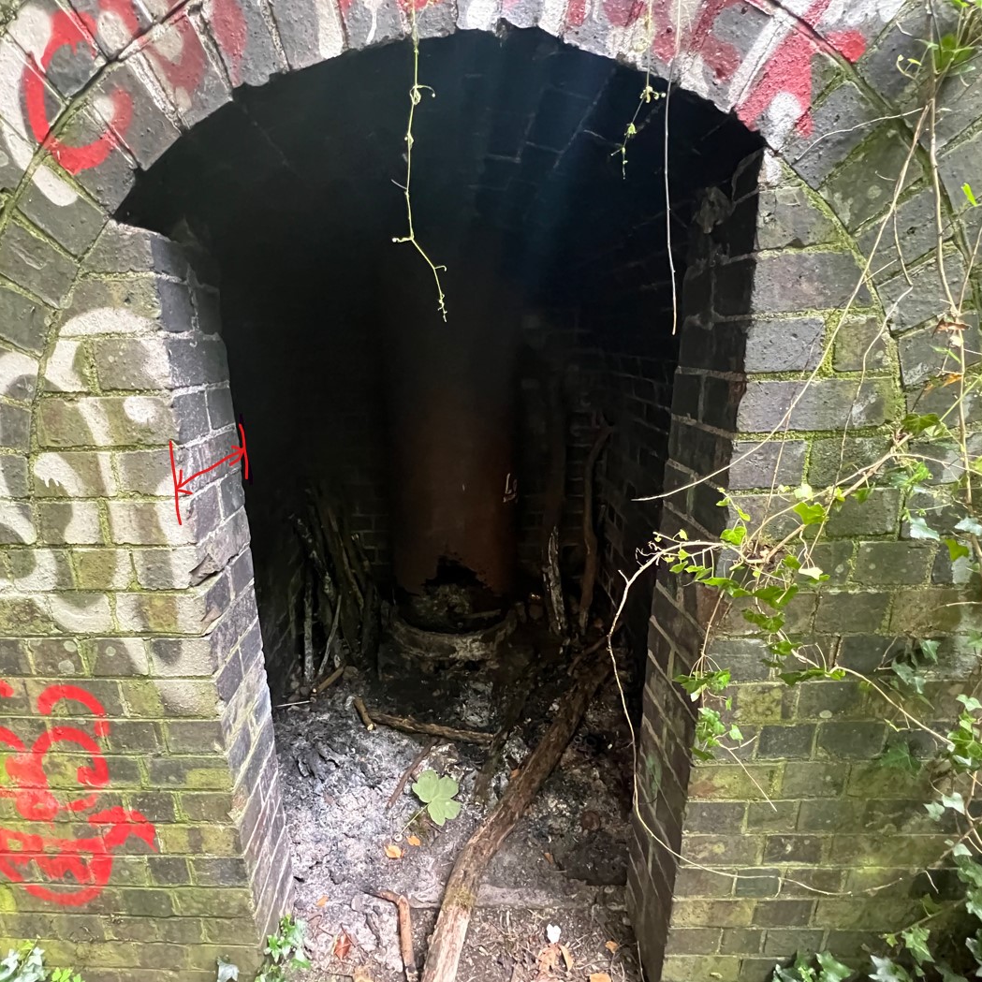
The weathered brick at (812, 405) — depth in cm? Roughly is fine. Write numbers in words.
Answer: One hundred centimetres.
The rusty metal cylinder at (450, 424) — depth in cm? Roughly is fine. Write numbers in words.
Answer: Two hundred seven centimetres.
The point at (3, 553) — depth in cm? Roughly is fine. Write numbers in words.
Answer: One hundred nine centimetres.
